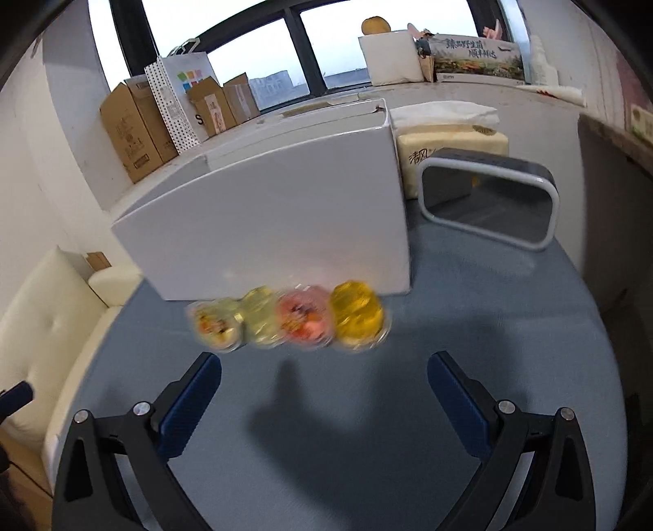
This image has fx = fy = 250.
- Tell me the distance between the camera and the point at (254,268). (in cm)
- The point at (254,268) appears at a camera distance of 19.1 centimetres.
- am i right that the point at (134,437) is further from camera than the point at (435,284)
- nope
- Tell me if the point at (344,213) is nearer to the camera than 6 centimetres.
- nope
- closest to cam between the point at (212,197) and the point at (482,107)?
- The nearer to the camera, of the point at (212,197) and the point at (482,107), is the point at (212,197).
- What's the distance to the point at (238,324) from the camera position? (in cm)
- Along the camera's viewing axis, the point at (238,324) is 18.2 centimetres out.
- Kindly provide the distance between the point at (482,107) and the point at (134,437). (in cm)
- A straight line from the point at (482,107) to the point at (134,437) would be 35.4 centimetres long.
